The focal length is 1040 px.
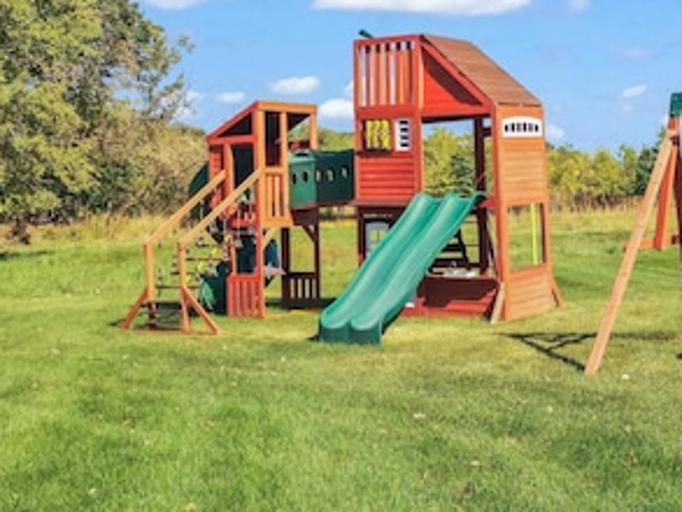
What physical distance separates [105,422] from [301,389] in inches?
77.9

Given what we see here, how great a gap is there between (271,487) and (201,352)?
6.96 meters

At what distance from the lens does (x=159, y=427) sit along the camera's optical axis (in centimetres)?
951

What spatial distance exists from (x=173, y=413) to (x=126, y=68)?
37433 mm

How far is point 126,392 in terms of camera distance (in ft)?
36.9

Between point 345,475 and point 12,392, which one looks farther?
point 12,392

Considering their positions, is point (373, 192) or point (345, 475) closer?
point (345, 475)

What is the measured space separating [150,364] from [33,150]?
824 inches

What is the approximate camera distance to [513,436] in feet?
27.3

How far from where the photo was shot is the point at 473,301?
1665 centimetres

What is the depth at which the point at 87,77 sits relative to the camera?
40.8 metres

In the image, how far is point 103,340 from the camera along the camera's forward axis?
15.8 metres

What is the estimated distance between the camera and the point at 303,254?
98.8 ft

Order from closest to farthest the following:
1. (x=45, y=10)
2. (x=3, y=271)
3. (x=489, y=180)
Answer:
(x=489, y=180) → (x=3, y=271) → (x=45, y=10)

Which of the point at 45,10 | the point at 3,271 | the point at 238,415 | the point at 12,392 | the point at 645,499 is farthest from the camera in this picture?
the point at 45,10

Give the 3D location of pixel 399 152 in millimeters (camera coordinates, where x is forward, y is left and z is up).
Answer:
(17246, -967, 1714)

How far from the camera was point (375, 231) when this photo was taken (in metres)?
18.2

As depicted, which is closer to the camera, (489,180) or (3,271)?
(489,180)

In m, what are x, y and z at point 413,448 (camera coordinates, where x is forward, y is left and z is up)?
(8.20, -0.57, -1.48)

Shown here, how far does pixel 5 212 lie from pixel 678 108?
26008 mm

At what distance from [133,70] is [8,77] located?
12.7 metres

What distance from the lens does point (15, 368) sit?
43.3ft

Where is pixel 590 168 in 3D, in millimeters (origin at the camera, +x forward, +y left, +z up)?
(62361, -15192, 5299)
